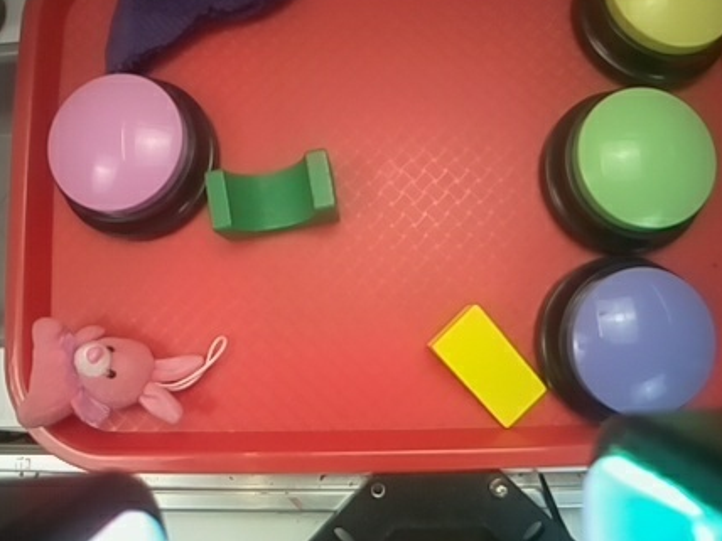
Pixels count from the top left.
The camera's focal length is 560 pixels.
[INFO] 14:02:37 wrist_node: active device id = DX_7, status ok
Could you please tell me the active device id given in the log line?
DX_7
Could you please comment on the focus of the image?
Tray items fairly clear, gripper fingers blurry
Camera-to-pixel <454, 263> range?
29.4 cm
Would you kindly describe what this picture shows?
A red tray holds four round buttons in pink, yellow, green and blue, along with a green arch-shaped block, a yellow block, a pink plush toy and a piece of dark purple fabric, with gripper fingers visible at the bottom corners.
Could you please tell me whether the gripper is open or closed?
The gripper is open.
